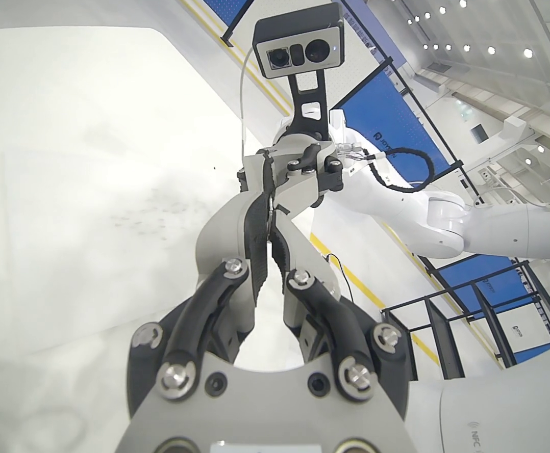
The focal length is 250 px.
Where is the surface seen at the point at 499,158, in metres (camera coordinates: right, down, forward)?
(4.676, -1.399, 4.817)

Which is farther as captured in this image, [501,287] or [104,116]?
[501,287]

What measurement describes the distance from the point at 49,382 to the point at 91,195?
0.599ft

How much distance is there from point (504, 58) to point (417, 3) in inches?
87.47

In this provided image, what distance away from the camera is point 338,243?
2.290 meters

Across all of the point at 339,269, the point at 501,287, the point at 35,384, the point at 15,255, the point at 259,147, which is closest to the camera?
the point at 35,384

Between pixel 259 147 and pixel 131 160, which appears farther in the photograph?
pixel 259 147

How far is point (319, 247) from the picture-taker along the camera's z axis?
6.665ft

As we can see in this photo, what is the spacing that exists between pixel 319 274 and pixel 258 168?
7.9 centimetres

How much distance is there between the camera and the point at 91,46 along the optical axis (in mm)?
354

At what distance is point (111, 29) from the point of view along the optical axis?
40.4 cm

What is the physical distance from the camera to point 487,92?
5.082 meters

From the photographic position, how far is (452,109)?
522.8 centimetres

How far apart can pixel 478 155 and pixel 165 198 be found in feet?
21.669

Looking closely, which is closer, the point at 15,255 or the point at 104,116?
the point at 15,255

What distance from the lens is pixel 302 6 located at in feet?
7.351

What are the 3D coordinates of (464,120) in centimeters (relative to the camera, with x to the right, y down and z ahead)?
(416.9, -232.8, 512.6)

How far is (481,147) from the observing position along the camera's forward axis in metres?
4.937

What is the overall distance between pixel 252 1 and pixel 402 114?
1.976 metres

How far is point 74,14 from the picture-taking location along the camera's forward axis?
1.202 meters

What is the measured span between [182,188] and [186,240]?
8.7 centimetres

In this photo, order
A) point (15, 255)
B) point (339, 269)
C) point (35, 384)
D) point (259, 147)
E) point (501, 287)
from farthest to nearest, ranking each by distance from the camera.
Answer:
point (501, 287) → point (339, 269) → point (259, 147) → point (15, 255) → point (35, 384)

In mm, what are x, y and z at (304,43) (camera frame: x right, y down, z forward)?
(21, -133, 168)
